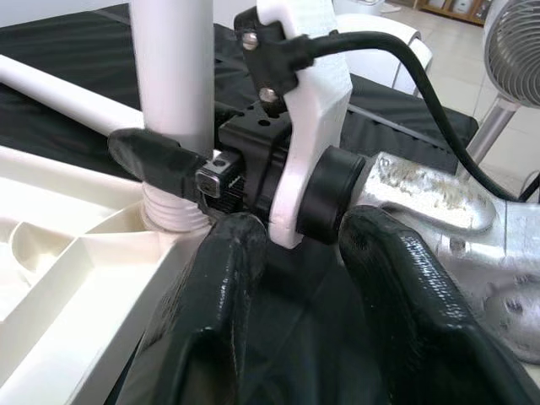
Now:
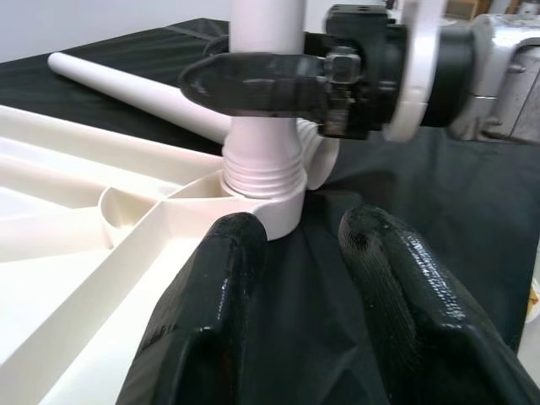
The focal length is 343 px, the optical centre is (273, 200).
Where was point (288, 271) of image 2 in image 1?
hidden
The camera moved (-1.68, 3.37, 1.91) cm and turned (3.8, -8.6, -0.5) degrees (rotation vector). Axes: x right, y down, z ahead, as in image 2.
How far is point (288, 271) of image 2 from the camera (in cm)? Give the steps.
In image 1: hidden, so can't triangulate
Estimated depth ≈ 21.6 cm
